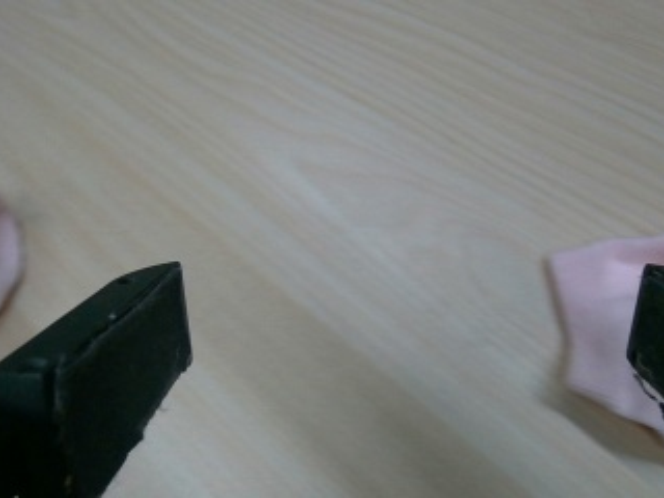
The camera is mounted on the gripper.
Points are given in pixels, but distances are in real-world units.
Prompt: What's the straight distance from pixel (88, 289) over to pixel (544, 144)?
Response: Around 22.7 centimetres.

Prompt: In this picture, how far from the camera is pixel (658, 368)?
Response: Around 7.4 centimetres.

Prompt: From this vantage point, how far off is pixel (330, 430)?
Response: Around 17.0 centimetres.

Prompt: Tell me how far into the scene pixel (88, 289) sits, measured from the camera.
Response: Around 21.1 centimetres.

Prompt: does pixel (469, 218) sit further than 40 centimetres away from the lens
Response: Nope.

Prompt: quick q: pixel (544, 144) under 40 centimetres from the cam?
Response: Yep.

